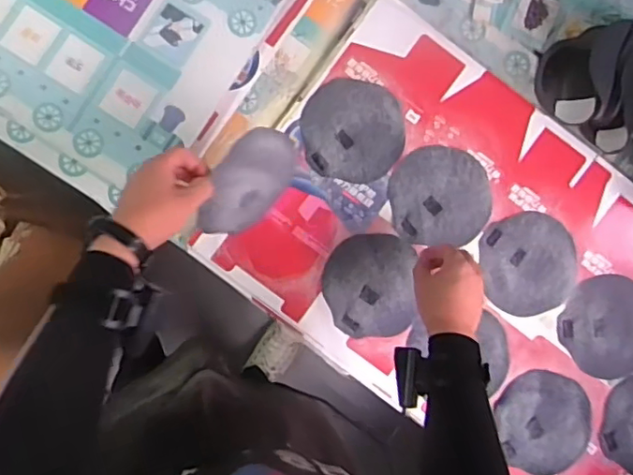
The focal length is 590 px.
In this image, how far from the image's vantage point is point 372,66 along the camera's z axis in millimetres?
861

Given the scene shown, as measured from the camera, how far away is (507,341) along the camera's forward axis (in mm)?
915

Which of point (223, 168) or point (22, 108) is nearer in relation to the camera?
point (223, 168)

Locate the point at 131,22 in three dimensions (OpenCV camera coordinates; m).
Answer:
(-0.263, -0.306, 0.821)

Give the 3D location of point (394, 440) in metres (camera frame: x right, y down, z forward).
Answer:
(0.095, 0.248, 0.731)

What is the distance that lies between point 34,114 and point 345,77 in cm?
44.5

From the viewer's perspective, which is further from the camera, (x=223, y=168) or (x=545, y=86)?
(x=545, y=86)

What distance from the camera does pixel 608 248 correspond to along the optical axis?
0.953 meters

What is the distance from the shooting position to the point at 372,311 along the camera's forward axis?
2.892 ft

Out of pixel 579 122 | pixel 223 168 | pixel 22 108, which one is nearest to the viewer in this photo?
pixel 223 168

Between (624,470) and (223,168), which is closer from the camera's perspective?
(223,168)

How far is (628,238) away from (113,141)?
0.804m

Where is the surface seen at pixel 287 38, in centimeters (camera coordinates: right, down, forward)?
(-4.2, -29.1, 85.7)

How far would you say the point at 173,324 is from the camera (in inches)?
62.63

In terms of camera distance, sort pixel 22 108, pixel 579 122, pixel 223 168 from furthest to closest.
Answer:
pixel 579 122
pixel 22 108
pixel 223 168

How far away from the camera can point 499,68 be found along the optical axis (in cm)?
92.6

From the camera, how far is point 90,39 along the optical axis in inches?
32.01

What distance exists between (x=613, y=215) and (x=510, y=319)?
0.235m

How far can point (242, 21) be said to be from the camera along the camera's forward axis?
843mm

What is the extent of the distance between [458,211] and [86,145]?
21.33 inches

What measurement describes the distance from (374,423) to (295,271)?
0.898 m

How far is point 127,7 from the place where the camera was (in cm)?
82.3

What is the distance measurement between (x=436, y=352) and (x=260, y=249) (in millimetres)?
287
